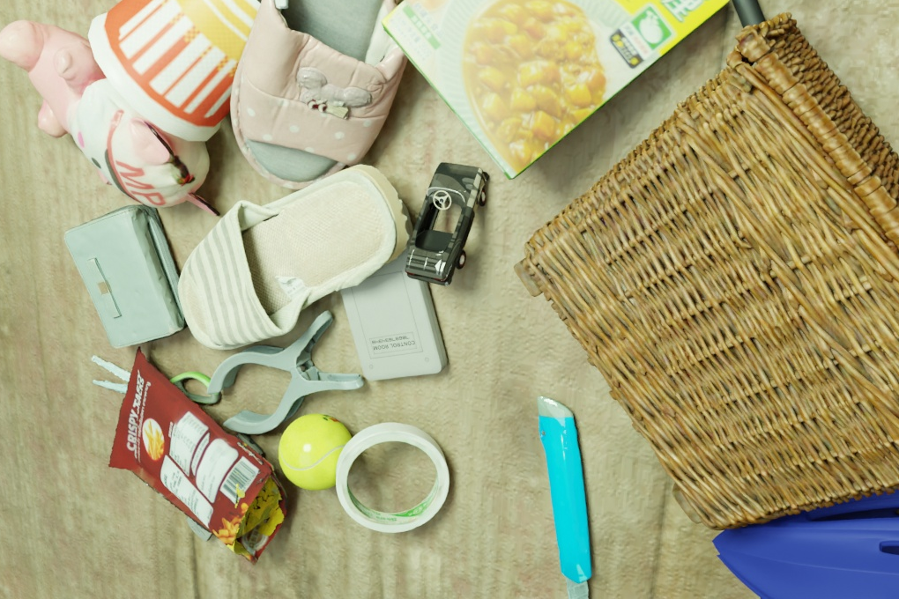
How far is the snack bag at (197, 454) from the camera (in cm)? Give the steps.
Edges: (122, 404), (274, 536)
Physical size across the line of sight ≈ 19.1 cm
Apparent size = √((274 − 122)² + (536 − 404)²) = 201 px
Focal length ≈ 810 px
Depth = focal length × physical size / apparent size = 810 × 19.1 / 201 = 77.0 cm
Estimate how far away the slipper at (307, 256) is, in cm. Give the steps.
Edges: (185, 321), (389, 181)
Physical size across the line of sight ≈ 20.4 cm
Apparent size = √((389 − 185)² + (321 − 181)²) = 247 px
Depth = focal length × physical size / apparent size = 810 × 20.4 / 247 = 66.9 cm
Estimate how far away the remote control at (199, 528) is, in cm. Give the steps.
Edges: (253, 439), (194, 533)
Physical size across the line of sight ≈ 10.9 cm
Apparent size = √((253 − 194)² + (533 − 439)²) = 111 px
Depth = focal length × physical size / apparent size = 810 × 10.9 / 111 = 79.5 cm
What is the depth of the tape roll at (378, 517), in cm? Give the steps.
Edges: (335, 477), (449, 477)
Physical size across the line of sight ≈ 9.4 cm
Apparent size = 449 − 335 = 114 px
Depth = focal length × physical size / apparent size = 810 × 9.4 / 114 = 66.8 cm
